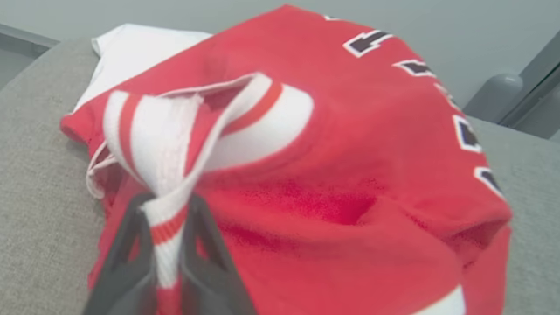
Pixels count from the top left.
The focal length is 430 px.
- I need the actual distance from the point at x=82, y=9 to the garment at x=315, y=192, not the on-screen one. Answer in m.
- 0.616 metres
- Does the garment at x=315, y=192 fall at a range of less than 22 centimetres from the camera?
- yes
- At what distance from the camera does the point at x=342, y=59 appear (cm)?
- 19.5 centimetres
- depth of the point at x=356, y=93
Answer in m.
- 0.169 metres
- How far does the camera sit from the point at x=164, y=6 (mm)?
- 592 millimetres
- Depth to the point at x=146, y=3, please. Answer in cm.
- 59.3 centimetres
